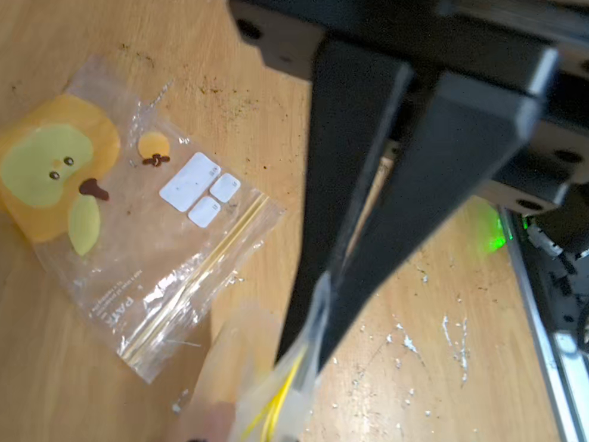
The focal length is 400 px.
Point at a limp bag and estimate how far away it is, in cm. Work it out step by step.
Position in the image: (140, 221)
Edge pixels: (27, 113), (214, 296)
Size in the image = sqrt((214 - 27)^2 + (296 - 113)^2) = 262 px
Physical size ≈ 20.4 cm
Depth = focal length * physical size / size in the image = 400 * 20.4 / 262 = 31.1 cm
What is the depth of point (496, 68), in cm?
8.4
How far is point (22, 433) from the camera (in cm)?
25.1
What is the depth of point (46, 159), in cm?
31.2
